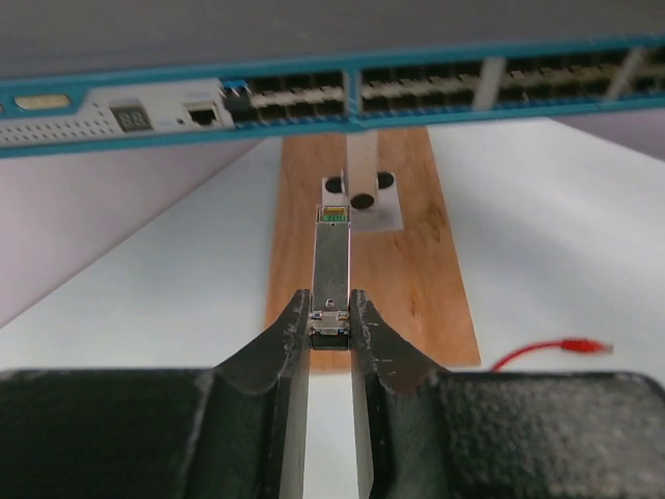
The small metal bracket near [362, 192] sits 45.0 centimetres from the camera.
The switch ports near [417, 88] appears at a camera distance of 19.9 centimetres.
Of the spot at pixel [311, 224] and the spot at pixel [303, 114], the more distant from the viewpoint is the spot at pixel [311, 224].
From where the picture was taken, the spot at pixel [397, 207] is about 51.7 centimetres away.
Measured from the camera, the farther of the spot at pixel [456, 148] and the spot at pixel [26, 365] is the spot at pixel [456, 148].
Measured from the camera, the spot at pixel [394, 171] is 55.9 centimetres away.
